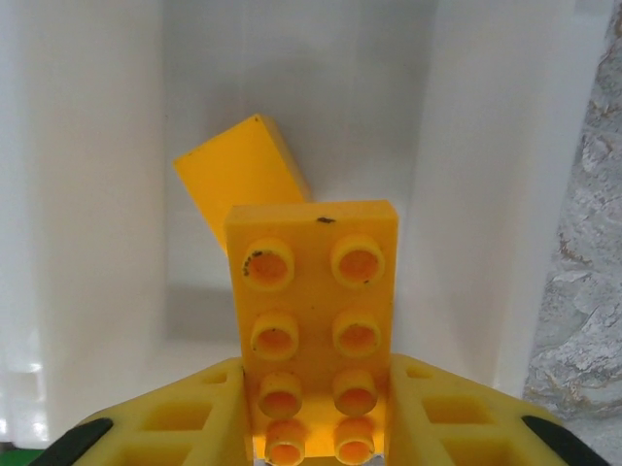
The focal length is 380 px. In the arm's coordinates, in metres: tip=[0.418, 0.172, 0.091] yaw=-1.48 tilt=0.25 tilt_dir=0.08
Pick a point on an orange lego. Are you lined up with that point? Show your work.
Orange lego: at (314, 264)
Where the gripper would land: (316, 376)
Error right in the picture ≈ 0.000 m
Error up in the picture ≈ 0.032 m
Picture right, in the arm's axes = (cos(yaw), sin(yaw)) = (cos(-1.48), sin(-1.48)) = (0.091, -0.996)
Picture up, in the arm's axes = (-sin(yaw), cos(yaw)) = (0.996, 0.091)
Move = error right × picture right + error up × picture up = 0.000 × (0.091, -0.996) + 0.032 × (0.996, 0.091) = (0.032, 0.003) m
New position = tip + move = (0.418, 0.172) + (0.032, 0.003) = (0.450, 0.175) m
Length of the move = √(0.032² + 0.003²) = 0.032 m
Lined up (within 0.02 m)? 0.032 ≥ 0.02, so no
